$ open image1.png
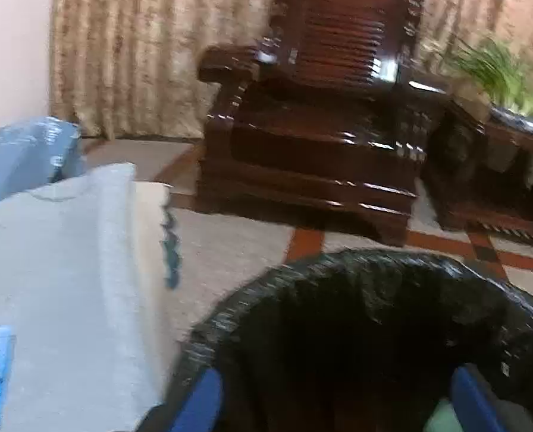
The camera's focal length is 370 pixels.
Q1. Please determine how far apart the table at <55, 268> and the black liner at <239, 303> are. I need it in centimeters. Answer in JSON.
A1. {"estimate_cm": 20.2}

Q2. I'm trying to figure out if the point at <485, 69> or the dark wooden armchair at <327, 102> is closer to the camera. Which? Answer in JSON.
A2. {"estimate": "point at <485, 69>"}

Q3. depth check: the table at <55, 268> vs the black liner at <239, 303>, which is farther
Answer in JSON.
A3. {"estimate": "table"}

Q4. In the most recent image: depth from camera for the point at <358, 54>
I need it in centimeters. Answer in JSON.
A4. {"estimate_cm": 155.4}

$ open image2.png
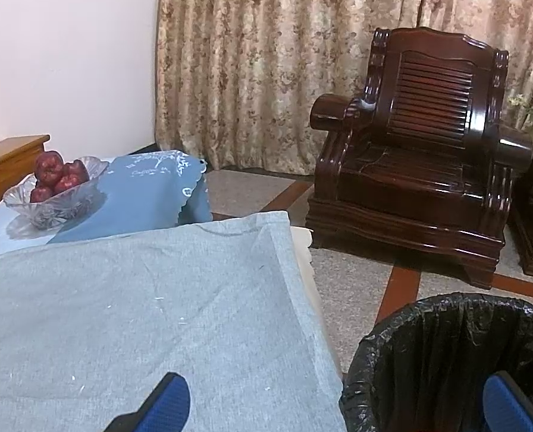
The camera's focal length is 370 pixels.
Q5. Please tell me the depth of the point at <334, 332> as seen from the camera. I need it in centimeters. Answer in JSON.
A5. {"estimate_cm": 108.1}

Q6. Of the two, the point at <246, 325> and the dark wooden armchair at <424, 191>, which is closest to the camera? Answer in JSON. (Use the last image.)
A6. {"estimate": "point at <246, 325>"}

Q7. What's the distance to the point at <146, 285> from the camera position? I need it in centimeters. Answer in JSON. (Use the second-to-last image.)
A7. {"estimate_cm": 31.4}

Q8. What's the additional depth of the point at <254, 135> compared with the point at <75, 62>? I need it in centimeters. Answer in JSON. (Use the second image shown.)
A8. {"estimate_cm": 56.4}

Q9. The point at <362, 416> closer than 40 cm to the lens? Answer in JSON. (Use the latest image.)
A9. {"estimate": true}

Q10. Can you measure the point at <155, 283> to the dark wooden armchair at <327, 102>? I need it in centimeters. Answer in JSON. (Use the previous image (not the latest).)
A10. {"estimate_cm": 146.2}

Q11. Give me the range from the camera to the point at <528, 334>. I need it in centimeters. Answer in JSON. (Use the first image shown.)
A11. {"estimate_cm": 24.5}

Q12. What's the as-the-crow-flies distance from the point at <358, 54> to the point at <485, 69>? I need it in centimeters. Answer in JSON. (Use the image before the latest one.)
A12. {"estimate_cm": 57.4}

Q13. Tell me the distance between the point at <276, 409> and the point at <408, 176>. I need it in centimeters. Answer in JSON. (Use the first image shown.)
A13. {"estimate_cm": 102.7}

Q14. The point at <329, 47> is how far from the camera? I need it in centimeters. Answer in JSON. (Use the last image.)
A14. {"estimate_cm": 199.6}

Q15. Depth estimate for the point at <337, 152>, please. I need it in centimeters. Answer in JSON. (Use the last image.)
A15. {"estimate_cm": 140.3}

